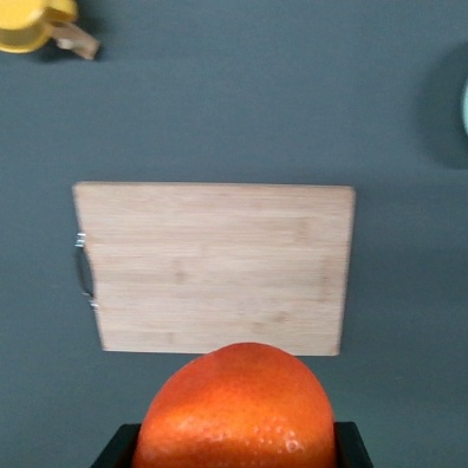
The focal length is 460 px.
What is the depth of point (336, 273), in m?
0.588
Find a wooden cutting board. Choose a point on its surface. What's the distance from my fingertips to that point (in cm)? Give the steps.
Where the fingertips would meet: pixel (239, 461), depth ≈ 16.4 cm
Wooden cutting board: pixel (202, 266), depth ≈ 58.4 cm
Ahead = object depth − fingertip depth = 58.4 − 16.4 = 42.0 cm
Right of the fingertips ≈ -7.3 cm
Down from the fingertips ≈ -9.1 cm
Straight-line distance = √(ahead² + right² + down²) = √(42.0² + (-7.3)² + (-9.1)²) = 43.6 cm
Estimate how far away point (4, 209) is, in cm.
56.4
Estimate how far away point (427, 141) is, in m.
0.524
